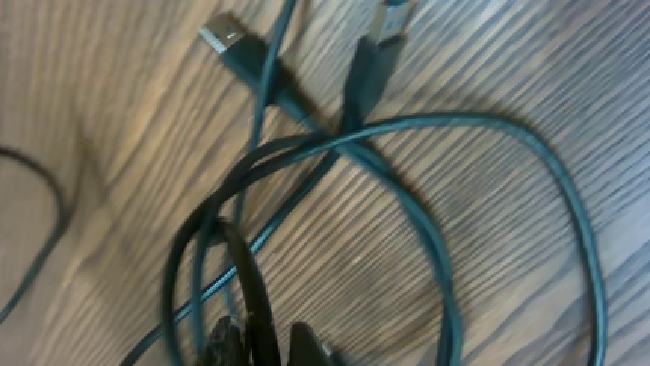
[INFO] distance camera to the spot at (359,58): 16.8 cm
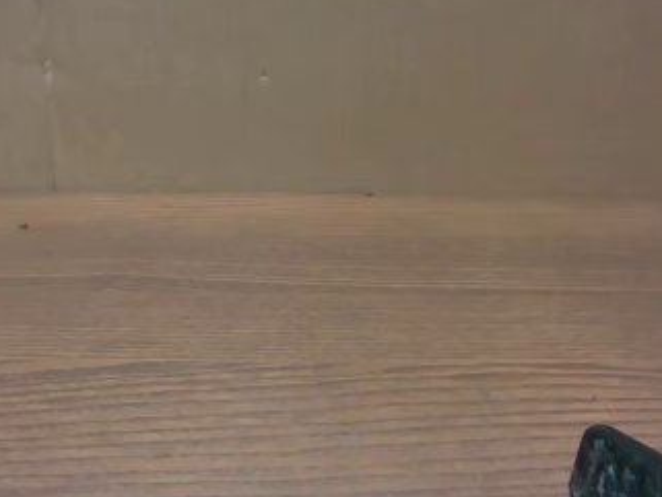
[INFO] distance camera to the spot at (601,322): 47.6 cm
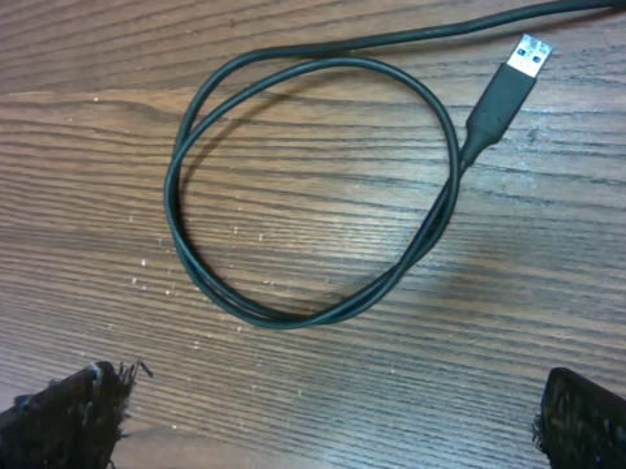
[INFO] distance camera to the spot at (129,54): 21.5 cm
